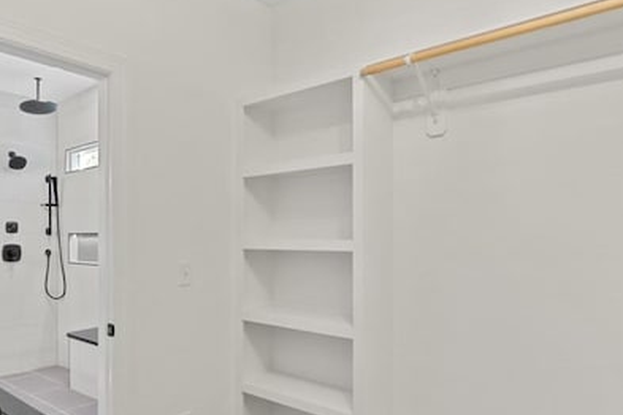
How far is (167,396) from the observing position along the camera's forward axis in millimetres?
2055

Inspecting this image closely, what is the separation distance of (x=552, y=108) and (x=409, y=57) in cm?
58

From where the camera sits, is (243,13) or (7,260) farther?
(7,260)

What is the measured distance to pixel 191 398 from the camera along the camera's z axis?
2.17 m

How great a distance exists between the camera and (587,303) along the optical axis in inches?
70.7

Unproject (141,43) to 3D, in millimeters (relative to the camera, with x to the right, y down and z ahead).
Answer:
(-775, -734, 2098)

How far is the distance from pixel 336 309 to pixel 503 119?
1150 millimetres

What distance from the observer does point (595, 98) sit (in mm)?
1834

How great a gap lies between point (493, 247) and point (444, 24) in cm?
101

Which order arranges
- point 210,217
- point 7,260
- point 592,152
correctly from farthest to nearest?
point 7,260
point 210,217
point 592,152

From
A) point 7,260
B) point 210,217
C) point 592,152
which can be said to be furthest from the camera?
point 7,260

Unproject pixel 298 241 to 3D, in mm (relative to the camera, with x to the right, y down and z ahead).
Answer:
(-71, 173, 2260)

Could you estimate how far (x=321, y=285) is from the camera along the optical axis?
8.02ft

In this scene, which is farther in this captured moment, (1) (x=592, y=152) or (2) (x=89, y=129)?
(2) (x=89, y=129)

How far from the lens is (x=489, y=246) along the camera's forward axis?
2.00 metres

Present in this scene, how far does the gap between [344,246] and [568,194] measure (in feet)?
2.88

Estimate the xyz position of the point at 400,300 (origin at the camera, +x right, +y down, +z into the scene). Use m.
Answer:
(0.41, 0.45, 2.20)

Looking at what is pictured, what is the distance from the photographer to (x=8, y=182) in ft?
13.3

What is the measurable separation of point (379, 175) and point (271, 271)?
889 mm

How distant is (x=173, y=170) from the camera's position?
2164mm

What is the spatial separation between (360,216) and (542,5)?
3.48 ft

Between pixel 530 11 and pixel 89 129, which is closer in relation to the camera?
pixel 530 11

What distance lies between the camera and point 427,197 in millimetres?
2174
